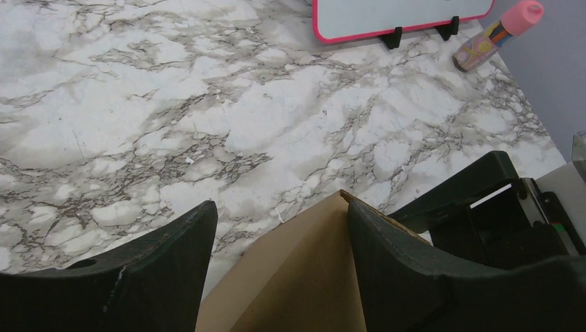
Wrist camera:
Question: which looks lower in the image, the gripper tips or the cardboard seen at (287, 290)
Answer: The cardboard seen at (287, 290).

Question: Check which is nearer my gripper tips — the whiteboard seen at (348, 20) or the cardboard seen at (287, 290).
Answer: The cardboard.

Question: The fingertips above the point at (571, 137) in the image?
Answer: No.

